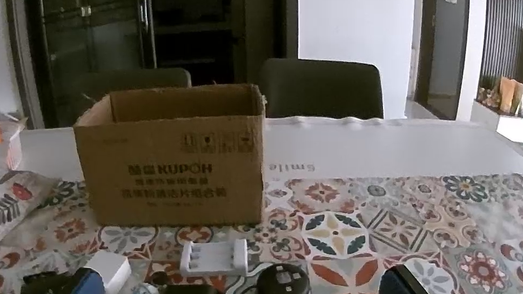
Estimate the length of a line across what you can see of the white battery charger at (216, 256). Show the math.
Real size ≈ 7.5 cm
Edge pixels: (180, 257), (248, 256)
Size in the image = √((248 - 180)² + (257 - 256)²) = 68 px
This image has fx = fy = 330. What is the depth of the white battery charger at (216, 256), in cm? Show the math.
Distance from the camera = focal length × real size / size in the image = 330 × 7.5 / 68 = 36.4 cm
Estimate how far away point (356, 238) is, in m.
0.401
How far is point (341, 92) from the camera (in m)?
0.920
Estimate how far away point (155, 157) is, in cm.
37.3
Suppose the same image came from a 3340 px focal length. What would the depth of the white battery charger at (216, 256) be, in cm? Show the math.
Distance from the camera = focal length × real size / size in the image = 3340 × 7.5 / 68 = 368.4 cm
